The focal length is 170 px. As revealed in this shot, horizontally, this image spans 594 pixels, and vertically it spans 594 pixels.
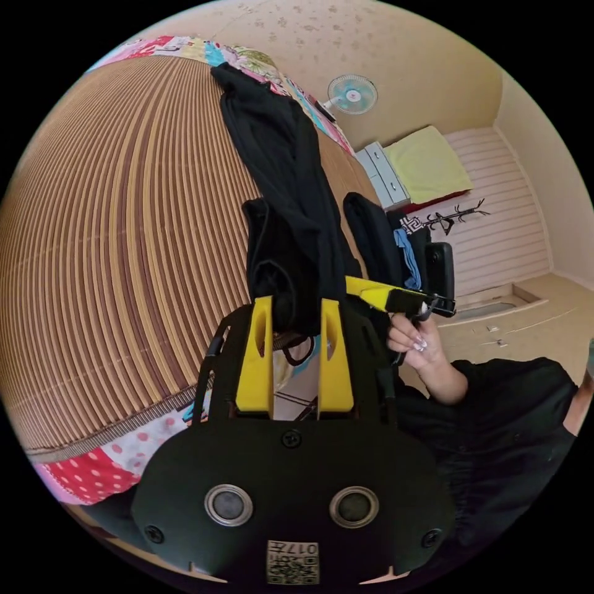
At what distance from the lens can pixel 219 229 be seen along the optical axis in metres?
0.17

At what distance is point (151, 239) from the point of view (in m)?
0.11

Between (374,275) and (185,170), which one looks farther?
(374,275)

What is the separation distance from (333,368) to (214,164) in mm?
268

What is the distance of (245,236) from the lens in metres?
0.20

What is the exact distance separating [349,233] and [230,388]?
0.50 m

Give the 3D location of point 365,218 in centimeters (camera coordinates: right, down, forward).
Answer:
(19.5, -24.8, 45.9)

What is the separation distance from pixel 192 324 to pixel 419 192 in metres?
2.41

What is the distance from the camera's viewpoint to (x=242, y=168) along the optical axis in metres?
0.21

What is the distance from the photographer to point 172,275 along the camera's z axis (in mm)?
128

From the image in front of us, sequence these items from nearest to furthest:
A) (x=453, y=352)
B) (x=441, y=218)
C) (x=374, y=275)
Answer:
(x=374, y=275)
(x=453, y=352)
(x=441, y=218)

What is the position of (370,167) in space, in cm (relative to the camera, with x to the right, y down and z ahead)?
(83.1, -157.9, 159.3)

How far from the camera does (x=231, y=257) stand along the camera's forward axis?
0.18 metres

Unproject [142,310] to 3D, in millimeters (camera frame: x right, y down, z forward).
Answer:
(-124, 6, 104)

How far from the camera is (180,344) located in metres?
0.12

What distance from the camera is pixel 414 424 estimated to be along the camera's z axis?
0.26m

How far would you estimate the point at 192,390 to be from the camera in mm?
121

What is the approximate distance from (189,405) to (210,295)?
0.10 m

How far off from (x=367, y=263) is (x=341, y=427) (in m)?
0.52

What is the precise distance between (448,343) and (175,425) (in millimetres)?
1658

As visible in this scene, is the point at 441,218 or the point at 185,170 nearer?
the point at 185,170

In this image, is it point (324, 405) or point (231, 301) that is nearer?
point (324, 405)

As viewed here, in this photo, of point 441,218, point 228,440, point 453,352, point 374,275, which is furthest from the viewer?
point 441,218
